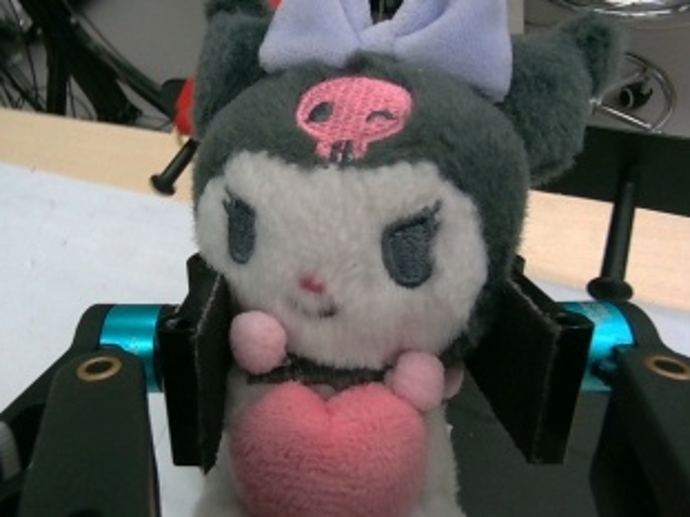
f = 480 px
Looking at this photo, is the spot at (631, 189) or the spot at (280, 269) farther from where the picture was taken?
spot at (631, 189)
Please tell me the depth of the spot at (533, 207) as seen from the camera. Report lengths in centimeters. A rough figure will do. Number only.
38
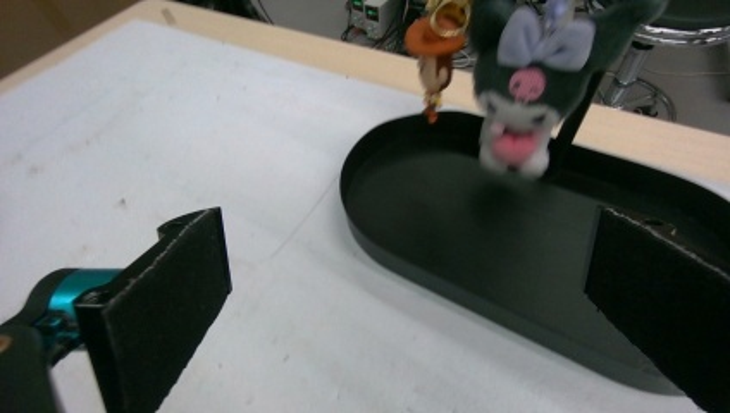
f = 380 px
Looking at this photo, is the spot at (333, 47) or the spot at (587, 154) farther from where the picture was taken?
spot at (333, 47)
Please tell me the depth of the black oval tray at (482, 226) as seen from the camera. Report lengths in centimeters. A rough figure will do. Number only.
29
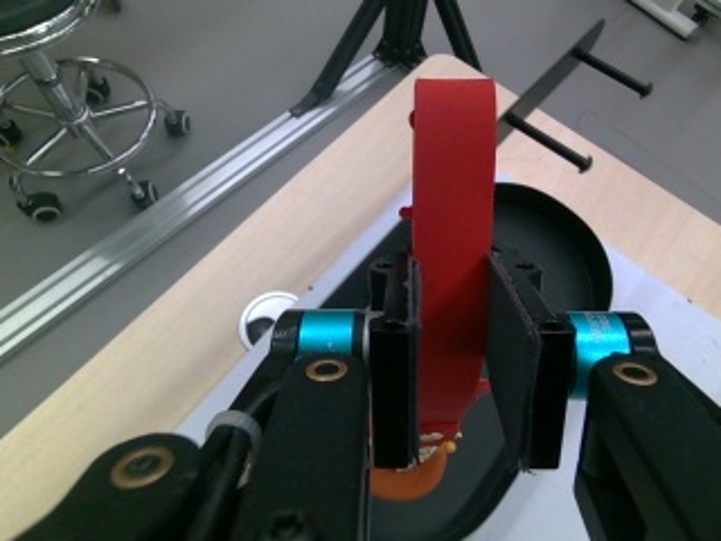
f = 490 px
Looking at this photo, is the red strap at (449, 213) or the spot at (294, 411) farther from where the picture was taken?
red strap at (449, 213)
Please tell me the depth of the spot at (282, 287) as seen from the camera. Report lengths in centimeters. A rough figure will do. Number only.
40
